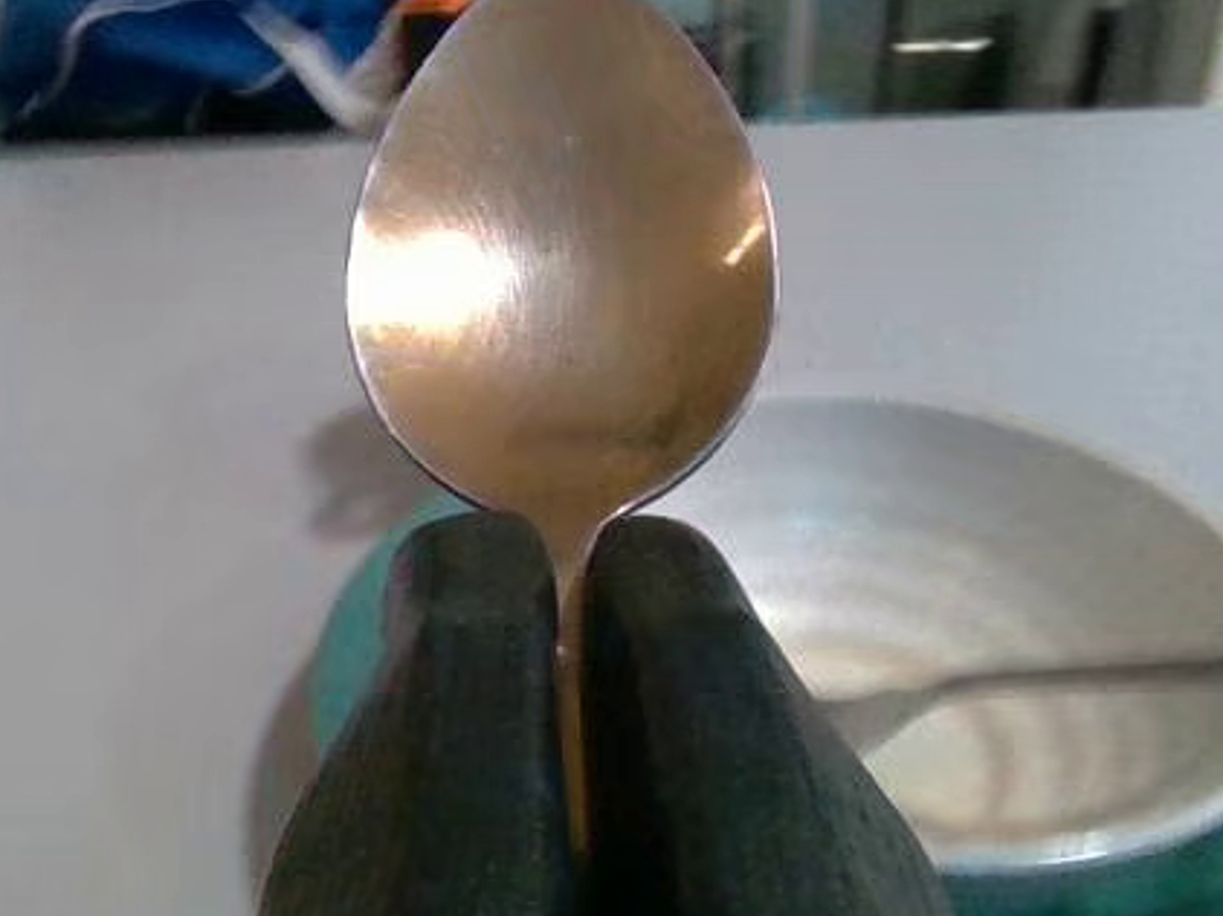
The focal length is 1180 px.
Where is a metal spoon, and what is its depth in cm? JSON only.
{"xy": [557, 244], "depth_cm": 12.4}
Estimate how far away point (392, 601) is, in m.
0.094
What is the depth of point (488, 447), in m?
0.122
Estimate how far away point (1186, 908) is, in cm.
21.1
